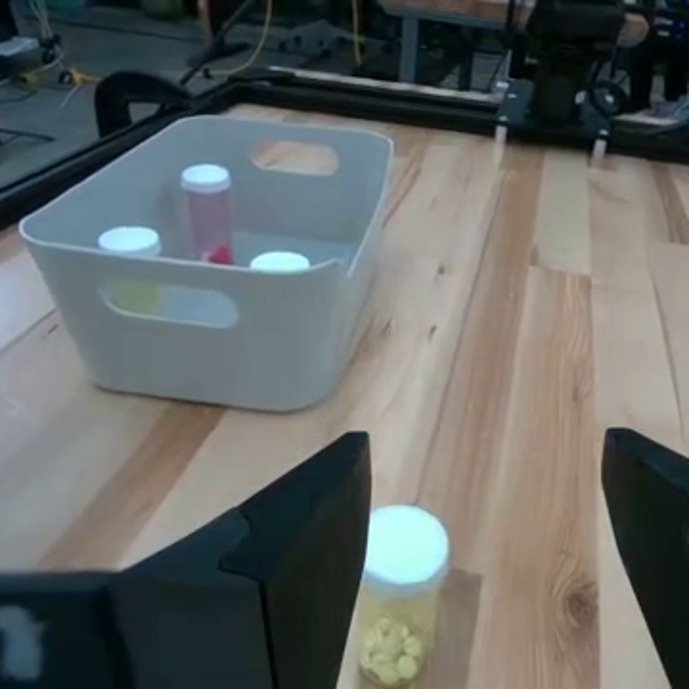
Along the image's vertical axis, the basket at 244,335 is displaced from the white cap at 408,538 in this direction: up.
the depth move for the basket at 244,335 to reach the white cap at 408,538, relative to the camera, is closer
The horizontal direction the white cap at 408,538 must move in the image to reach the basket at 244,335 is left.
